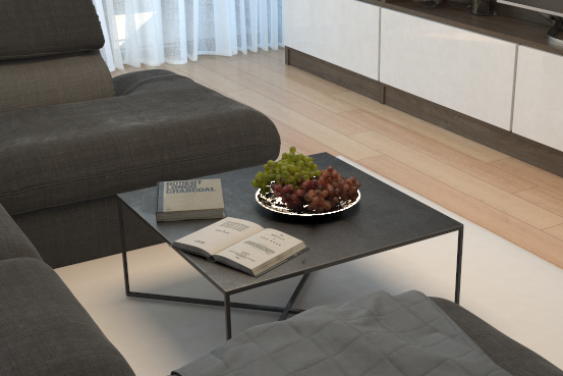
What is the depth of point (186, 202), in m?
2.490
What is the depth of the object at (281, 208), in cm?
252.8
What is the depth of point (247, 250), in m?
2.238
